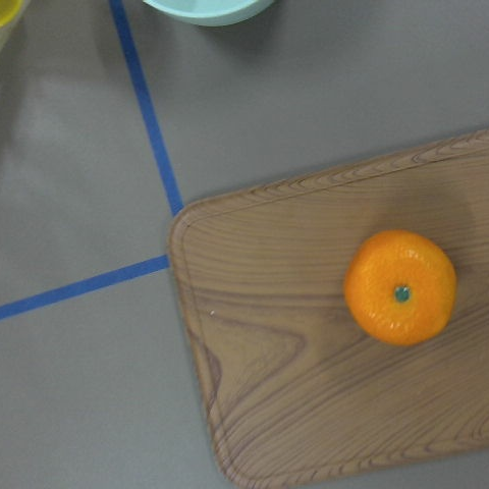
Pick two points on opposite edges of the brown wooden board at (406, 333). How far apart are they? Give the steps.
Physical size ~ 21.6 cm
Edge pixels: (368, 161), (434, 456)
Size in pixels = sqrt((434 - 368)**2 + (456 - 161)**2) = 302 px
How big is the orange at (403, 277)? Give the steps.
Physical size ~ 7.0 cm
Edge pixels: (382, 341), (418, 234)
Size in pixels = sqrt((418 - 382)**2 + (341 - 234)**2) = 113 px
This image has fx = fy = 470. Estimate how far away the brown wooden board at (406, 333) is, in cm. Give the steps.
Depth = focal length * physical size / size in pixels = 470 * 21.6 / 302 = 33.6 cm
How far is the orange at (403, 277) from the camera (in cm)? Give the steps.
Depth = focal length * physical size / size in pixels = 470 * 7.0 / 113 = 29.1 cm
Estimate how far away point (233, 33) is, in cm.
35.2
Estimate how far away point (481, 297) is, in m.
0.332
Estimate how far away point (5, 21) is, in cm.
33.2
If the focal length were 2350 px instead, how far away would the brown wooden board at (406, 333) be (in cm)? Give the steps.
Depth = focal length * physical size / size in pixels = 2350 * 21.6 / 302 = 168.1 cm
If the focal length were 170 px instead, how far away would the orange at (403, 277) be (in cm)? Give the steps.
Depth = focal length * physical size / size in pixels = 170 * 7.0 / 113 = 10.5 cm
